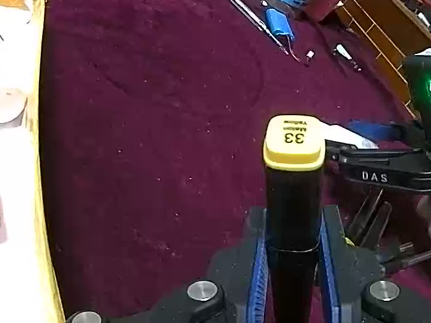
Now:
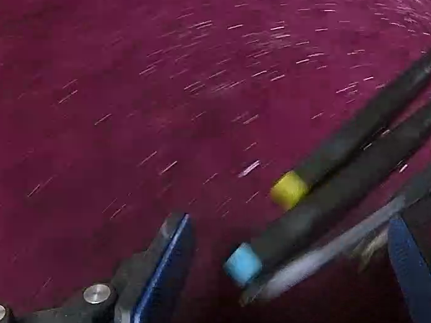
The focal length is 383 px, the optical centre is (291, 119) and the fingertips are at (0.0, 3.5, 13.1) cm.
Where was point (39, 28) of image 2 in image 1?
[168, 69]
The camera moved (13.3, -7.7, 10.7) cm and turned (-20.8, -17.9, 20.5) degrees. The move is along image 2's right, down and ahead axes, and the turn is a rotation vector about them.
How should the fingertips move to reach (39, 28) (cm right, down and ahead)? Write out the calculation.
Same point in image 1: (168, 69)
Lens distortion: too large to triangulate
Depth by eye ≈ 20.6 cm
Right of the camera ≈ -16.5 cm
Down from the camera ≈ -6.0 cm
From the fingertips = (right, down, depth) - fingertips = (-16.5, -6.0, 20.6) - (0.0, 3.5, 13.1) = (-16.5, -9.5, 7.5) cm
Between the fingers? no
